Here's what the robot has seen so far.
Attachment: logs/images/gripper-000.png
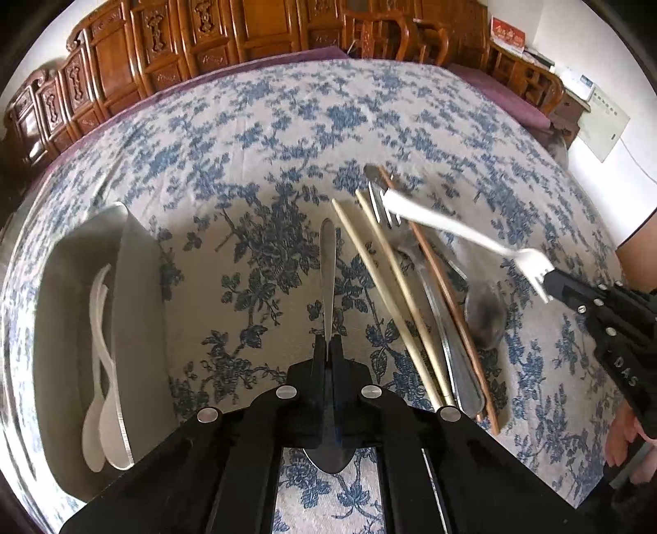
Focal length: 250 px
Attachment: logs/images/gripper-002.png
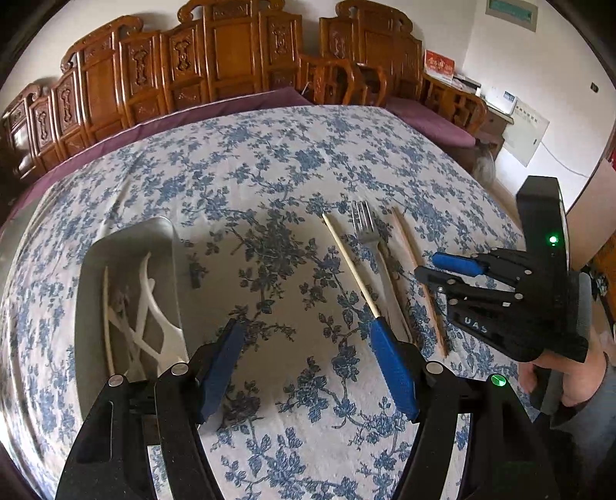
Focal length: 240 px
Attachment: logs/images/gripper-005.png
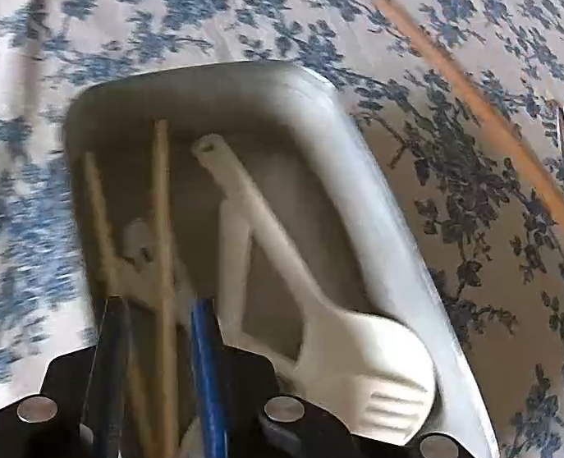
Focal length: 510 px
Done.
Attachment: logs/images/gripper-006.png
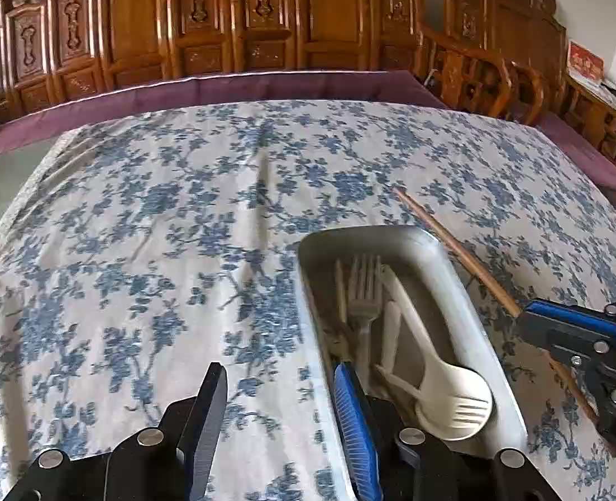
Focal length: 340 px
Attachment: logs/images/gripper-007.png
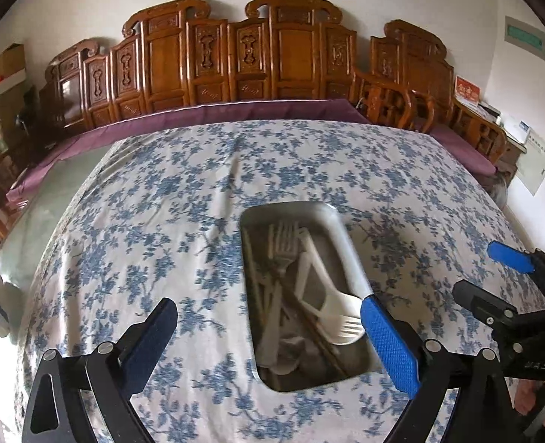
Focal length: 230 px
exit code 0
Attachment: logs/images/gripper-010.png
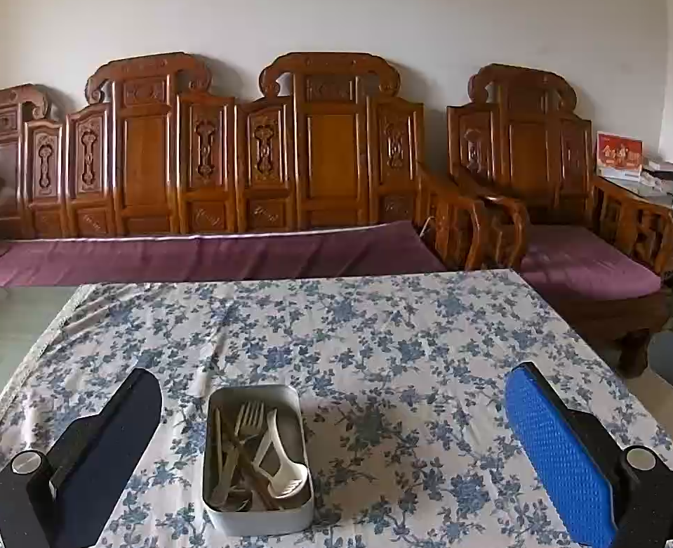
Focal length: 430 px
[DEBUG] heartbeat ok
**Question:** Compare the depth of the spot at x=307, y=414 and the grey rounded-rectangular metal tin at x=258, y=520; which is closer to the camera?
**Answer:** grey rounded-rectangular metal tin at x=258, y=520

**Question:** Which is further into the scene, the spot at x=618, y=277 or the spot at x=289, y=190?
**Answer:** spot at x=289, y=190

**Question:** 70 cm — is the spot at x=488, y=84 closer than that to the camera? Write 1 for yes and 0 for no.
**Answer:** 0

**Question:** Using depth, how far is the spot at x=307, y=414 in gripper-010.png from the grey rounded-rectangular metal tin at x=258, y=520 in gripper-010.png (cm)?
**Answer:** 21.4

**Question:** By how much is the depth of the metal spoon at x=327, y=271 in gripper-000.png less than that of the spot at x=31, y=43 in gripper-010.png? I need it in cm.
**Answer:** 110.7

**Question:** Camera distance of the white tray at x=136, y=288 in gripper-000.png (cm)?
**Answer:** 12.5

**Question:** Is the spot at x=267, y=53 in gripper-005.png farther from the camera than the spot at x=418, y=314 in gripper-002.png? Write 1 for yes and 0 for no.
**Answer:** 1

